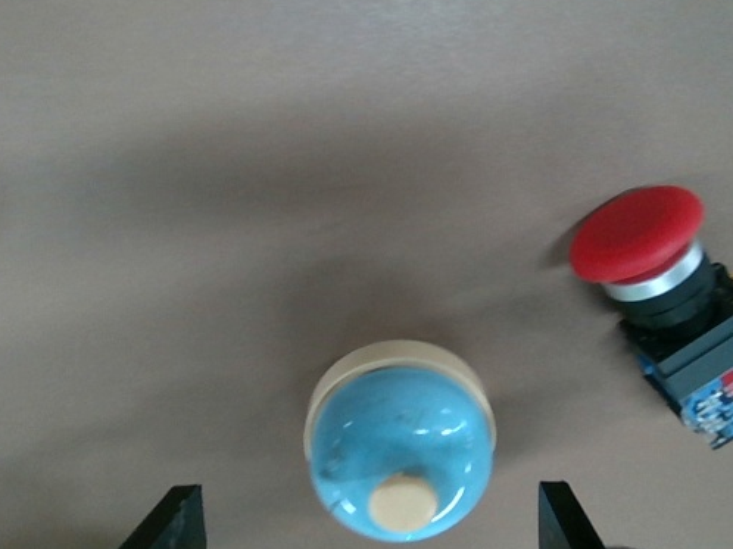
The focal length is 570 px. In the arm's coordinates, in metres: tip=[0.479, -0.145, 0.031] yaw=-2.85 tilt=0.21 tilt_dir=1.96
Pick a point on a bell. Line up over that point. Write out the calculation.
Bell: pixel (399, 437)
Spot straight below the gripper: (370, 493)
Offset right in the image ≈ 0.008 m
Offset up in the image ≈ 0.014 m
Image right, in the arm's axes = (cos(yaw), sin(yaw)) = (cos(-2.85), sin(-2.85)) = (-0.958, -0.287)
Image up, in the arm's axes = (-sin(yaw), cos(yaw)) = (0.287, -0.958)
Move = offset right × image right + offset up × image up = 0.008 × (-0.958, -0.287) + 0.014 × (0.287, -0.958) = (-0.004, -0.016) m
Target = tip + move = (0.479, -0.145) + (-0.004, -0.016) = (0.475, -0.161) m
Length of the move = √((-0.004)² + (-0.016)²) = 0.016 m
Lined up before the move (within 0.02 m)? 0.016 < 0.02, so yes
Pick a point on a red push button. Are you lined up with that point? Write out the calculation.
Red push button: pixel (670, 305)
Spot straight below the gripper: (370, 493)
Offset right in the image ≈ 0.083 m
Offset up in the image ≈ 0.053 m
Image right, in the arm's axes = (cos(yaw), sin(yaw)) = (cos(-2.85), sin(-2.85)) = (-0.958, -0.287)
Image up, in the arm's axes = (-sin(yaw), cos(yaw)) = (0.287, -0.958)
Move = offset right × image right + offset up × image up = 0.083 × (-0.958, -0.287) + 0.053 × (0.287, -0.958) = (-0.064, -0.075) m
Target = tip + move = (0.479, -0.145) + (-0.064, -0.075) = (0.415, -0.220) m
Length of the move = √((-0.064)² + (-0.075)²) = 0.099 m
Lined up (within 0.02 m)? 0.099 ≥ 0.02, so no
